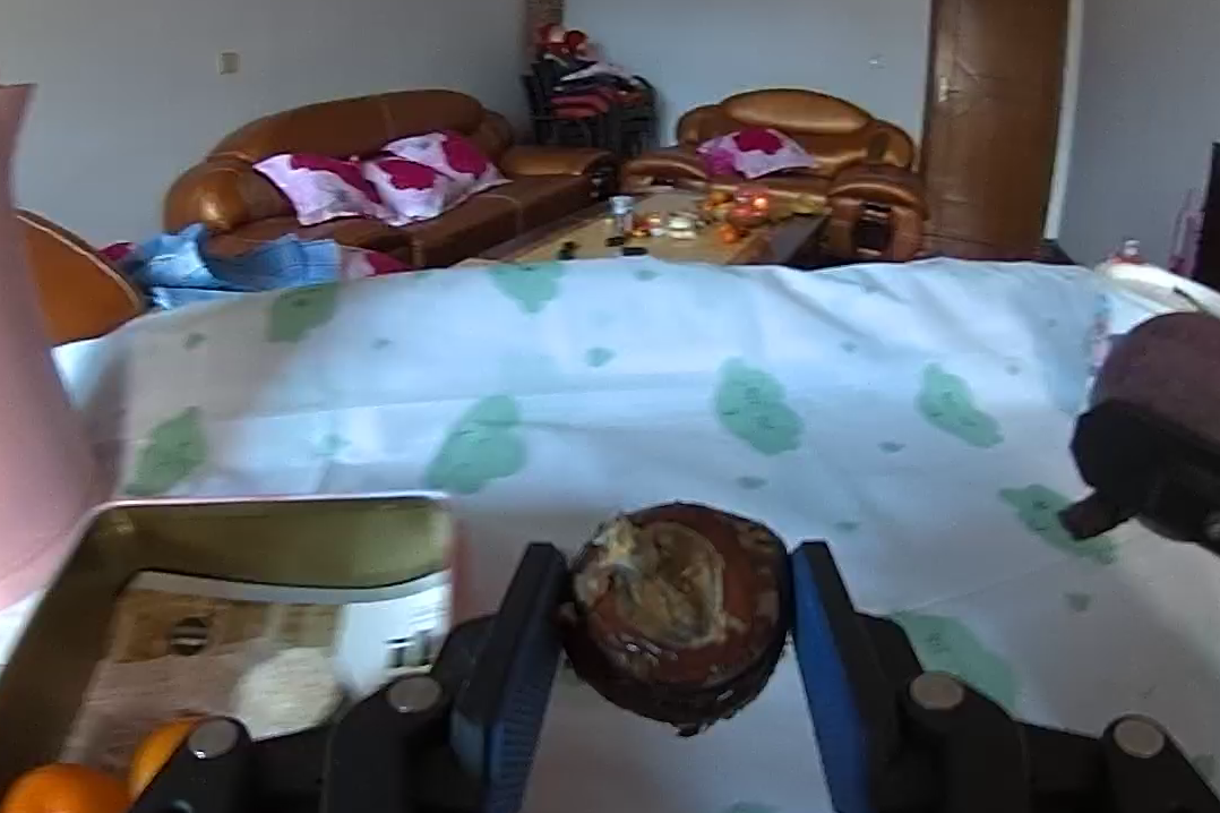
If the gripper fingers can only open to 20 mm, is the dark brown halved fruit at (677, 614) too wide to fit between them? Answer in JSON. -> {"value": true}
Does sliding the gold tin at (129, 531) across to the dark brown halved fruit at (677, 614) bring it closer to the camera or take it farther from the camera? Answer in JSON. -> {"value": "closer"}
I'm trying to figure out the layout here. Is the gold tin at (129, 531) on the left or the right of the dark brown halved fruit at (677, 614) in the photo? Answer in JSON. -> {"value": "left"}
